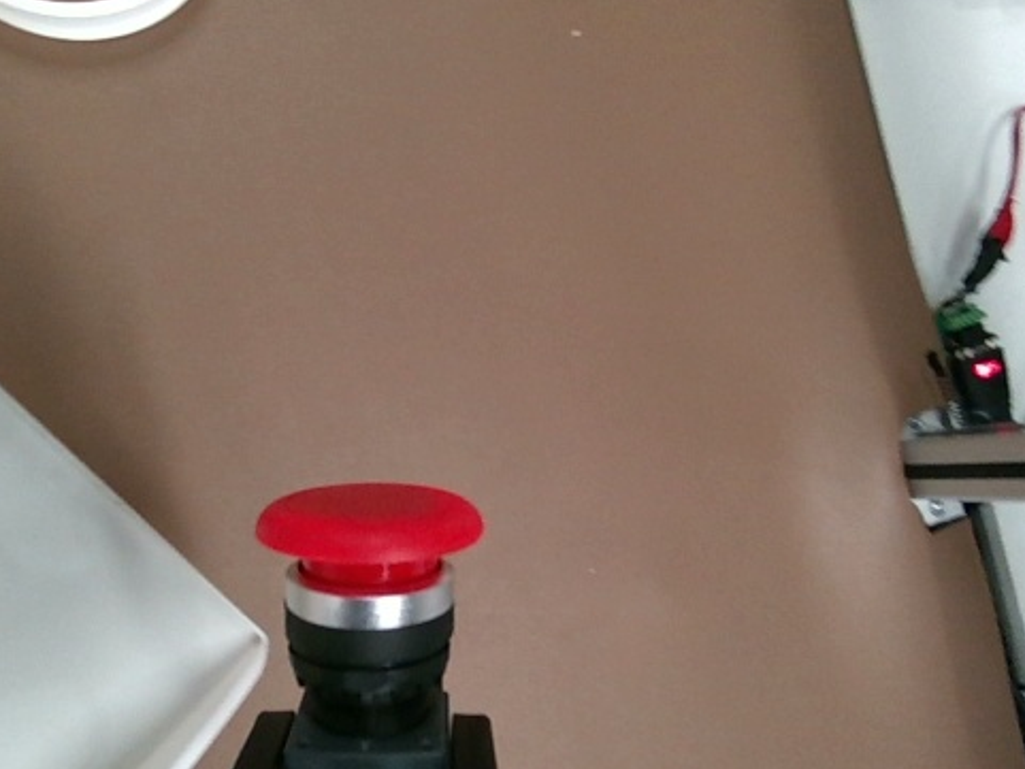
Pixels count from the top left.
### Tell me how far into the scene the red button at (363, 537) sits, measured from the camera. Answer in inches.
5.1 in

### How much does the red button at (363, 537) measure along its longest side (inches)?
1.4 in

